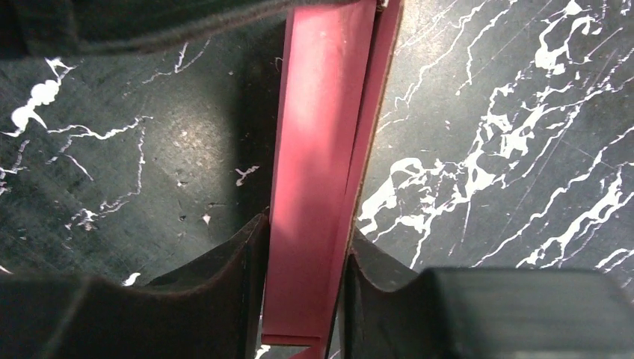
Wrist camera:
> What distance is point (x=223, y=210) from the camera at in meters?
0.187 meters
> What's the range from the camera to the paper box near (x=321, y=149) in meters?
0.104 meters
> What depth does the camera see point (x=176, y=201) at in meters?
0.180 meters
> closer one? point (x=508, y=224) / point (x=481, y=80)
point (x=481, y=80)
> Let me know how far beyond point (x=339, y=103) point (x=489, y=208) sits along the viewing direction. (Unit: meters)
0.124 meters
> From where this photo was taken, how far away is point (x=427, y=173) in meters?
0.205 meters
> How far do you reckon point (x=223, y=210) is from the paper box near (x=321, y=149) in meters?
0.104 meters
